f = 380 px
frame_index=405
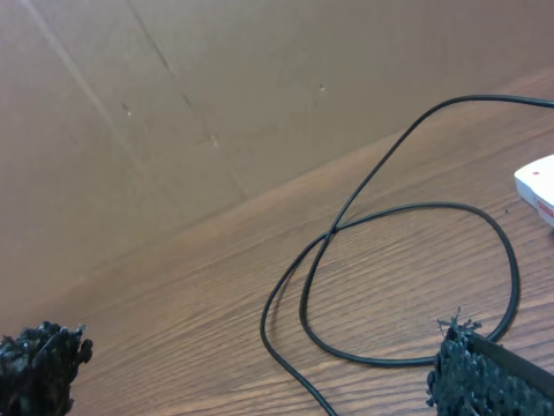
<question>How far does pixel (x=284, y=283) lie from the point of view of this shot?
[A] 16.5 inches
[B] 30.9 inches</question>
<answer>A</answer>
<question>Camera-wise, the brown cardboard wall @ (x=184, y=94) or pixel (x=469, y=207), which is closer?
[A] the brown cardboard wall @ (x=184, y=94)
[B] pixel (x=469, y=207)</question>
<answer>B</answer>
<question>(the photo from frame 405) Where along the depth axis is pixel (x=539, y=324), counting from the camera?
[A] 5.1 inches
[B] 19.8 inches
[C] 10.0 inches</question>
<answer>C</answer>
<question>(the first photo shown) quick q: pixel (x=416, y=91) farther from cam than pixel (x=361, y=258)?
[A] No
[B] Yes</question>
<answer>B</answer>
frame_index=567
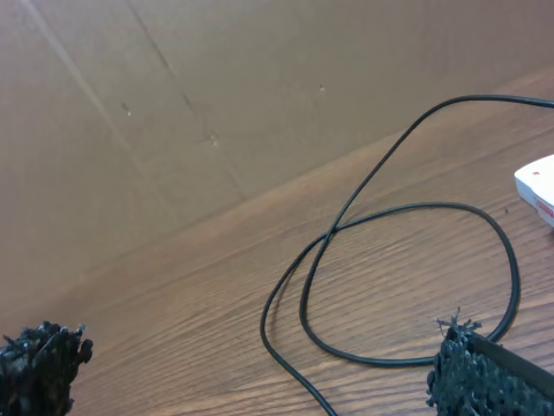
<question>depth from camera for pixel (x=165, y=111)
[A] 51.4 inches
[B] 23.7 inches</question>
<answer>B</answer>
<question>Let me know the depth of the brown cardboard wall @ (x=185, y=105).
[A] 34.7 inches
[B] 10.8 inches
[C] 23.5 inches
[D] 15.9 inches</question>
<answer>C</answer>
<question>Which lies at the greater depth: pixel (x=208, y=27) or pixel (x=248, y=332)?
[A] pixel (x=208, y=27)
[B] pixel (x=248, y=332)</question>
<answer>A</answer>
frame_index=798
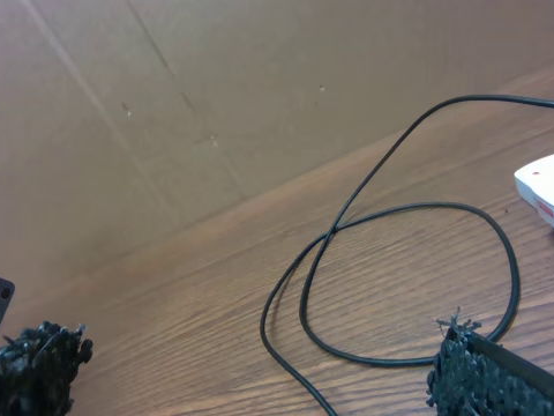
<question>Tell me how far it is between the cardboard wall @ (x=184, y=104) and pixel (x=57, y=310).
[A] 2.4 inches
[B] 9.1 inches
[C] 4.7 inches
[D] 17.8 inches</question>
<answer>D</answer>
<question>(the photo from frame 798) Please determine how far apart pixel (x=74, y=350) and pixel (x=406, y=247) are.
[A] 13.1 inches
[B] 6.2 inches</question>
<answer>A</answer>
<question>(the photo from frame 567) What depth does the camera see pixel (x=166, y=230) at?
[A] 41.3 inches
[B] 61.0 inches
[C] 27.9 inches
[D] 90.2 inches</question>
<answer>C</answer>
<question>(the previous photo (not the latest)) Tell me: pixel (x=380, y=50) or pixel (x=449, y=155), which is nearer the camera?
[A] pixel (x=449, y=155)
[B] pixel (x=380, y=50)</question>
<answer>A</answer>
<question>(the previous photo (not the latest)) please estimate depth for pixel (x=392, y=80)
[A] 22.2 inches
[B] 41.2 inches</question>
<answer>A</answer>
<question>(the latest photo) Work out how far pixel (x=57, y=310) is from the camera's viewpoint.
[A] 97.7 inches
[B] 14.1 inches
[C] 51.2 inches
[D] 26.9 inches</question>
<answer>D</answer>
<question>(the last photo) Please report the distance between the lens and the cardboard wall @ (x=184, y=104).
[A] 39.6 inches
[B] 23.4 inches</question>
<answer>B</answer>
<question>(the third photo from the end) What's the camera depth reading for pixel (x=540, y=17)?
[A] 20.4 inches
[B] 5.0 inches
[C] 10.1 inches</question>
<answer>A</answer>
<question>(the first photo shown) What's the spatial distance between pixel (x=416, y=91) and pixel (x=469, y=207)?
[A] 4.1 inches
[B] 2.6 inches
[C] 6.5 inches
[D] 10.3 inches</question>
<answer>D</answer>
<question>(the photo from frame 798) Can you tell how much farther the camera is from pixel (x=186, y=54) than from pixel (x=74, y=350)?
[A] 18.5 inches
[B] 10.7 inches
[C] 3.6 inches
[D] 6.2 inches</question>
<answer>A</answer>
